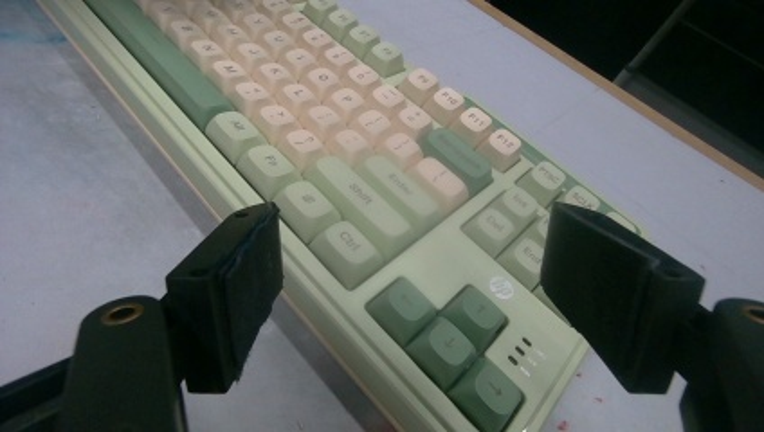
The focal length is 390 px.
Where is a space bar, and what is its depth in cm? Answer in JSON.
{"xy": [200, 99], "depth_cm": 16.7}
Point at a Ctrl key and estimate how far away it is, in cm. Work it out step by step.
Pixel: (343, 247)
Edge pixels: (326, 230), (368, 276)
Apparent span = sqrt((368 - 326)^2 + (276 - 230)^2) = 62 px
True span: about 2.2 cm
Distance = focal length * true span / apparent span = 390 * 2.2 / 62 = 13.8 cm
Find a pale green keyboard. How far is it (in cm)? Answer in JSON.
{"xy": [285, 107], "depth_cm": 18.3}
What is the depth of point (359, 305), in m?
0.134
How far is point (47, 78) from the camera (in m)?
0.188
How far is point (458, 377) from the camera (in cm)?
12.4
